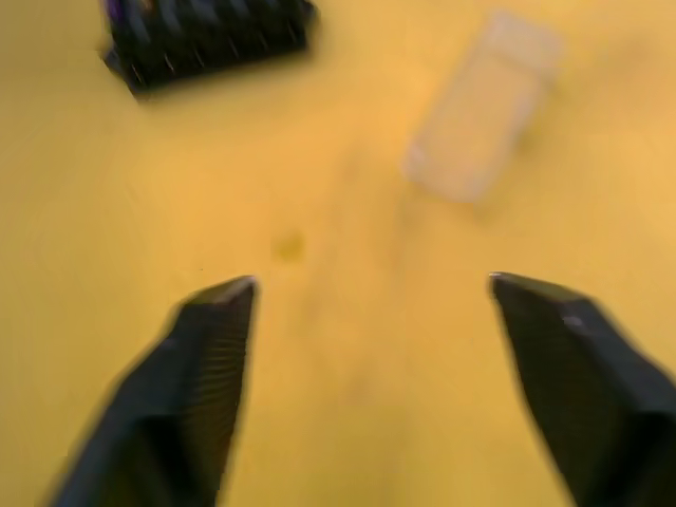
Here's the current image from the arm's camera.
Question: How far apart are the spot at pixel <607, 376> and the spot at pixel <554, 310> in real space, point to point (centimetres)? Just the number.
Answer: 1.5

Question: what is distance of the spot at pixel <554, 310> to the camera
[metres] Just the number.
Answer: 0.074

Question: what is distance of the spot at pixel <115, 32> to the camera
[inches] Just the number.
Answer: 7.3

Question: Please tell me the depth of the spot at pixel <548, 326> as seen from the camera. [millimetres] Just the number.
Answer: 76

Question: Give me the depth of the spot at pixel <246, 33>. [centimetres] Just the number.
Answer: 19.4

